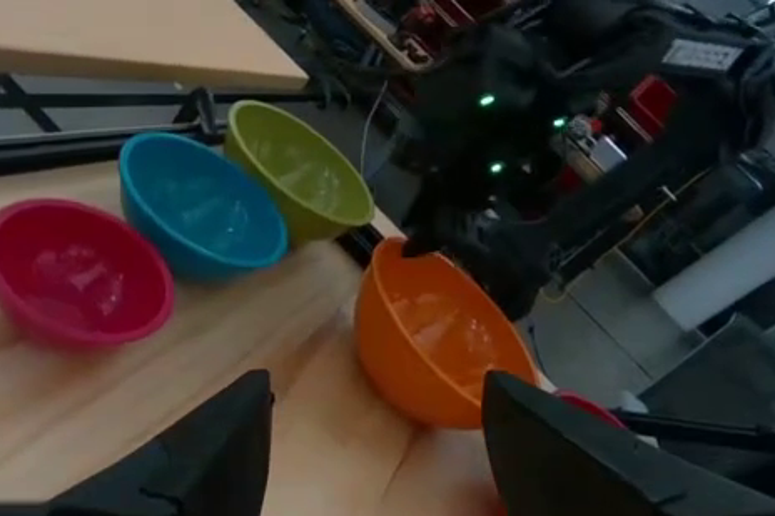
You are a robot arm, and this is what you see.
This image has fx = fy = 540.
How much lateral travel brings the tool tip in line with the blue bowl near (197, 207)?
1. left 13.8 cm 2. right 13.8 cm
1
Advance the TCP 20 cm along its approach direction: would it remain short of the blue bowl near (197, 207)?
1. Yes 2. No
1
